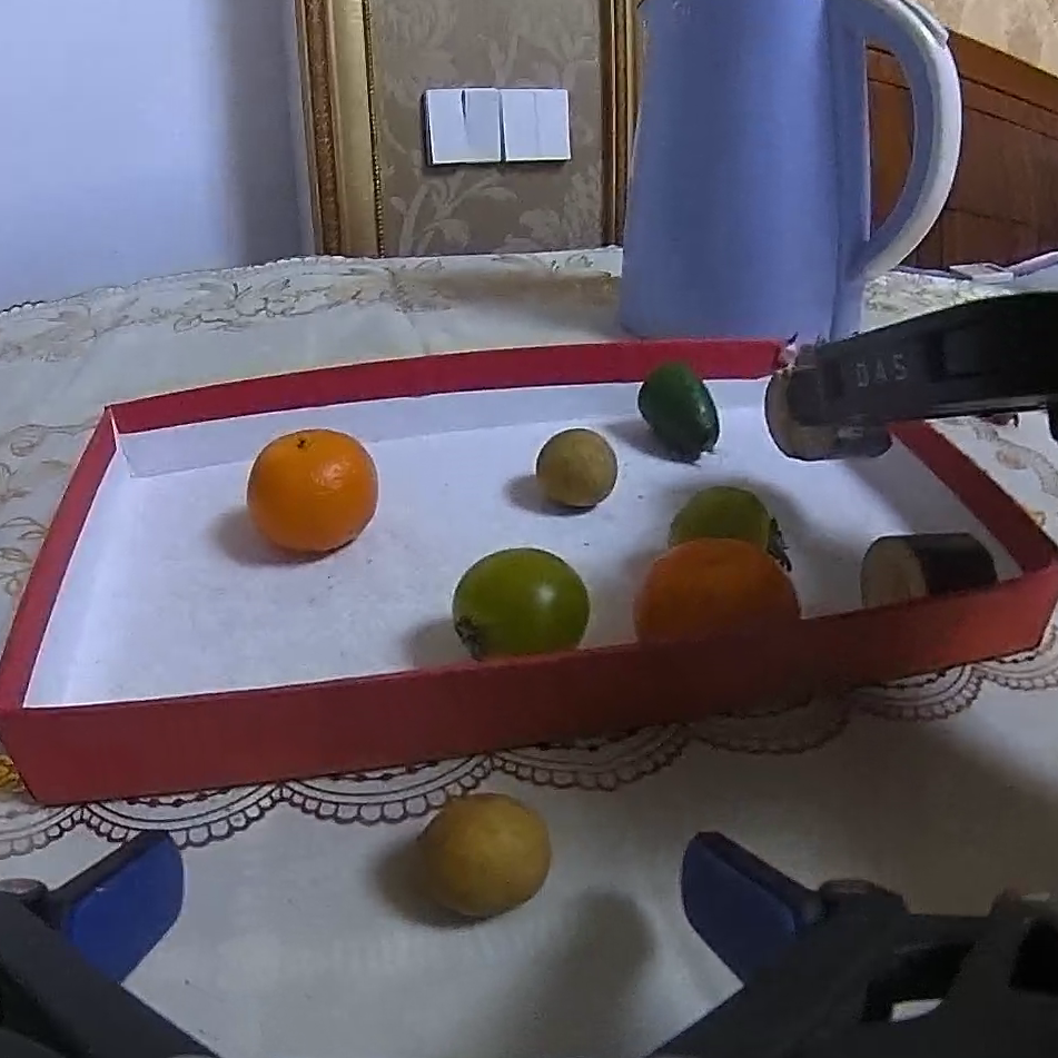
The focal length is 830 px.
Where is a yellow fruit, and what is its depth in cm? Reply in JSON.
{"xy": [485, 850], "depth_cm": 16.2}
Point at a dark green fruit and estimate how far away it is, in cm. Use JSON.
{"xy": [676, 404], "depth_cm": 31.7}
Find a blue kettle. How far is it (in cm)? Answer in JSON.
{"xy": [750, 233], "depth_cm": 38.4}
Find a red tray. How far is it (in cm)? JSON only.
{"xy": [169, 654], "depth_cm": 24.3}
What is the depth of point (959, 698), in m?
0.21
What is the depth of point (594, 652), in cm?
18.6
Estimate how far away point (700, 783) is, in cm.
19.8
